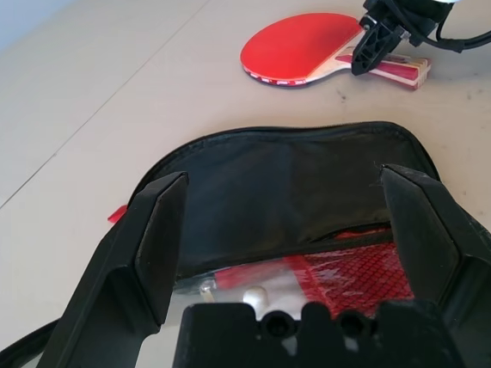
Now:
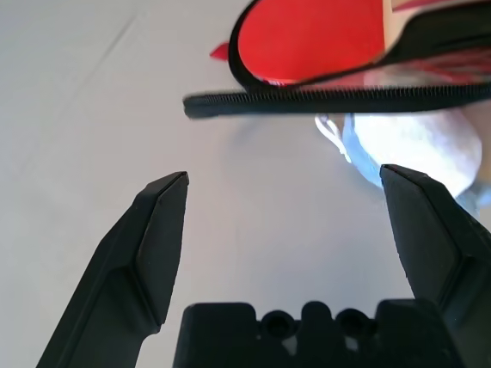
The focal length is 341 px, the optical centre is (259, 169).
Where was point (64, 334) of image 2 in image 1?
on the gripper
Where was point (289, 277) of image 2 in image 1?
out of view
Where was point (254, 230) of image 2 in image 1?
out of view
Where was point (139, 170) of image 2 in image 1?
out of view
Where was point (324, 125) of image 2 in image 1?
hidden
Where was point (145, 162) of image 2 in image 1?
out of view
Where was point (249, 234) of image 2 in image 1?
out of view
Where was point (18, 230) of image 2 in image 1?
out of view
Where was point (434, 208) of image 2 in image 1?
on the gripper
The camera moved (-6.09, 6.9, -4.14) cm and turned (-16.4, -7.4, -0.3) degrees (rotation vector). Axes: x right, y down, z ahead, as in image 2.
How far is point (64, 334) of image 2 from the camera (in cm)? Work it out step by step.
Match in image 1: it moves with the camera, so can't triangulate
Depth ≈ 6.4 cm
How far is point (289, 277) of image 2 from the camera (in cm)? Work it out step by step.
Match in image 1: out of view, so can't triangulate
Depth ≈ 24.9 cm
